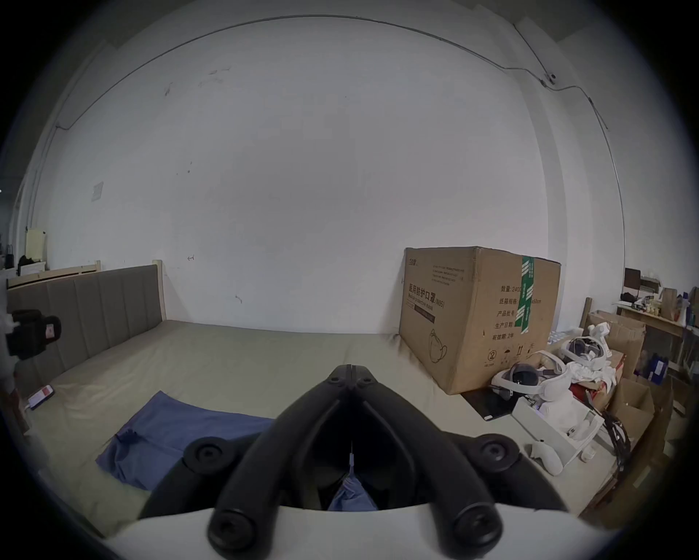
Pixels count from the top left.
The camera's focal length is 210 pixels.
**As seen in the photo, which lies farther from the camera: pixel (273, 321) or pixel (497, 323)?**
pixel (273, 321)

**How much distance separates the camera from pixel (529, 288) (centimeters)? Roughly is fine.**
56 cm

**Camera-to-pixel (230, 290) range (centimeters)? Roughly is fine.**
106 cm

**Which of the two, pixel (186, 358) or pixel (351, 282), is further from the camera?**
pixel (351, 282)

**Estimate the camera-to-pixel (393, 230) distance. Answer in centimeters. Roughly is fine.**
111 cm

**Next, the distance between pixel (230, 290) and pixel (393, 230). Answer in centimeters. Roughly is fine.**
98 cm

